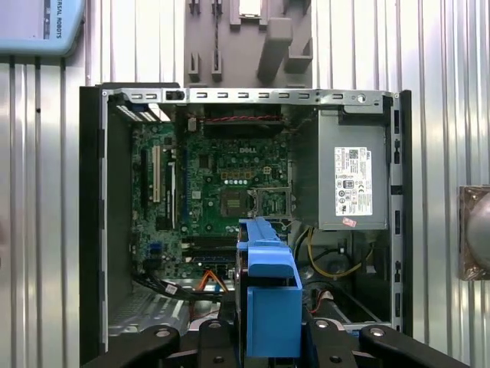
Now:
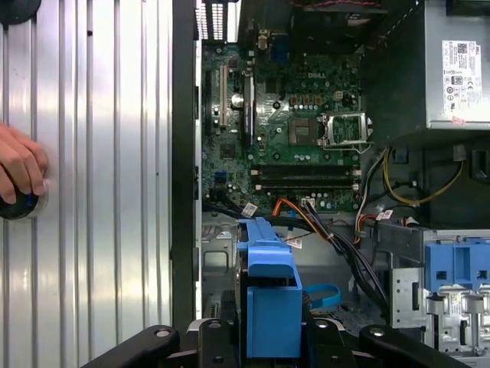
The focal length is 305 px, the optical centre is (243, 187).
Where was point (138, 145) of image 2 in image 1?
hidden
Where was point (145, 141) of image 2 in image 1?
hidden
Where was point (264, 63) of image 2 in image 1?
[197, 139]
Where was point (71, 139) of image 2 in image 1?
[22, 210]
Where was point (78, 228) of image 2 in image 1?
[28, 293]
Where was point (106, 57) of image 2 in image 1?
[53, 134]
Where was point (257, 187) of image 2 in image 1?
[187, 259]
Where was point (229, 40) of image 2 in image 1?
[163, 120]
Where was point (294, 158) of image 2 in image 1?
[225, 229]
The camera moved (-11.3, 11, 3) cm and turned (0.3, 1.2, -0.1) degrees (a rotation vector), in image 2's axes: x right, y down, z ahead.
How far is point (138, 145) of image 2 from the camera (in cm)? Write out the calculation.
Match in image 1: hidden, so can't triangulate
Depth by eye ≈ 45.2 cm
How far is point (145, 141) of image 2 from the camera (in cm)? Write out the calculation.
Match in image 1: hidden, so can't triangulate
Depth by eye ≈ 45.3 cm
